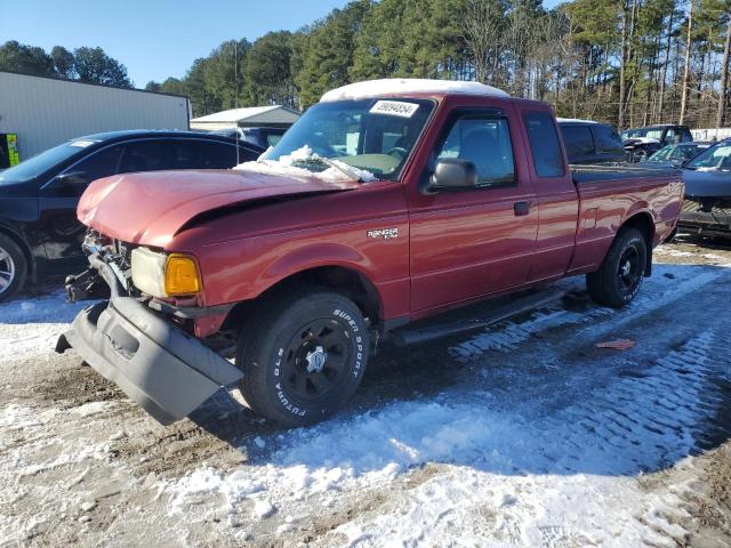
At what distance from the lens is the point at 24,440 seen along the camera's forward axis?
10.5ft

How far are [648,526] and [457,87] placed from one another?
3040 mm

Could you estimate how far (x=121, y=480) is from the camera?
2.86 metres

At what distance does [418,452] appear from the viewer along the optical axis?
3.14 m

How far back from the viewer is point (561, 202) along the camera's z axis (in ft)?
15.7

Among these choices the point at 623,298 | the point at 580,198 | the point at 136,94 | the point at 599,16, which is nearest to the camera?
the point at 580,198

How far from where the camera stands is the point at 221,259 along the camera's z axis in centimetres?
285

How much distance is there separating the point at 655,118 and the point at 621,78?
18.2 feet

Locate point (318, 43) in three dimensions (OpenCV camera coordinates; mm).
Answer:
(-5403, -26236, 64375)

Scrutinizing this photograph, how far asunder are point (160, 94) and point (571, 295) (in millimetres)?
25805

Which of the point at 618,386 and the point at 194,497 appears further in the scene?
the point at 618,386

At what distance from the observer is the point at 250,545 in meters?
2.44

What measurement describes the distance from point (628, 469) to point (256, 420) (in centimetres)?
213

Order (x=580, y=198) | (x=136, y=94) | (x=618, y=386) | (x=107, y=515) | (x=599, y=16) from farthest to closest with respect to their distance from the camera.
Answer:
(x=599, y=16) → (x=136, y=94) → (x=580, y=198) → (x=618, y=386) → (x=107, y=515)

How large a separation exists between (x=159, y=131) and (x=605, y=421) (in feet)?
18.5

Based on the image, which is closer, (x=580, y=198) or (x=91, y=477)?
(x=91, y=477)

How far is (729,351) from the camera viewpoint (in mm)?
4742

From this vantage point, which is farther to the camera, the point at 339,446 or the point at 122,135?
the point at 122,135

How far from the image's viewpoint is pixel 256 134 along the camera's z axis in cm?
1155

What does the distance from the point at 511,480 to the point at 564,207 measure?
2699mm

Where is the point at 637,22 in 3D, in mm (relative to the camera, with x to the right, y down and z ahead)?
(21783, -20139, 45156)

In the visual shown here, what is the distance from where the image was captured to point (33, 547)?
238 centimetres

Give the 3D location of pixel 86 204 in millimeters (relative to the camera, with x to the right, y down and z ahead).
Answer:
(-1877, -464, 3795)
